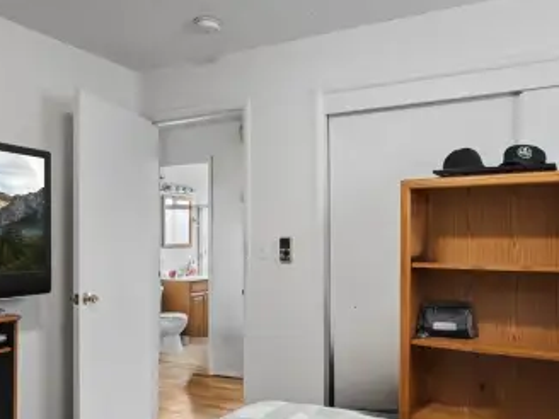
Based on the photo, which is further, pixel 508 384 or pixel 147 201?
pixel 147 201

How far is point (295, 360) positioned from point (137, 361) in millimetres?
1073

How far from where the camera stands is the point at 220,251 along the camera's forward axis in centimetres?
502

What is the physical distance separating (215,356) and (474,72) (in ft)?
11.3

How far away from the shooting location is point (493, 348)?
2.05 metres

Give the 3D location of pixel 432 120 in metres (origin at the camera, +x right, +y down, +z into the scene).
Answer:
(0.79, -0.45, 2.72)

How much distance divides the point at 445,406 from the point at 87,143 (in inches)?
92.0

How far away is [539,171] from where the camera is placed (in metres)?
2.01

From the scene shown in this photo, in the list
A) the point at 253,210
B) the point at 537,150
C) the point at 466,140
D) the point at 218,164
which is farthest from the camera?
the point at 218,164

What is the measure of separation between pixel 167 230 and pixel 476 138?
5.21 m

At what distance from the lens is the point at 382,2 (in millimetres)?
2627

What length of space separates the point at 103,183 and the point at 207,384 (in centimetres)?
221

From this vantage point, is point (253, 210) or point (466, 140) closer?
point (466, 140)

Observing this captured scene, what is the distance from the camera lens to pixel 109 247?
10.4 ft

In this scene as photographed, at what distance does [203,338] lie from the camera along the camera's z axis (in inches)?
258

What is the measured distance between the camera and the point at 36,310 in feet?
9.69

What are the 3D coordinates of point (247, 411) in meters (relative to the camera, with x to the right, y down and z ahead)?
(-0.10, 0.64, 1.60)

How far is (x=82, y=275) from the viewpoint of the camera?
289 cm

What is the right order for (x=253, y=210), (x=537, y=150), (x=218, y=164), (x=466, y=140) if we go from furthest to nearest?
(x=218, y=164) → (x=253, y=210) → (x=466, y=140) → (x=537, y=150)

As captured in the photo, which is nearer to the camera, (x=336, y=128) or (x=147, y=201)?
(x=336, y=128)

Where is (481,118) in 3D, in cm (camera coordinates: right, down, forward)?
(100, -44, 260)

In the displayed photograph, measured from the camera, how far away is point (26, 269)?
8.81 ft

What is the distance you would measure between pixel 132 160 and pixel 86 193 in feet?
1.56
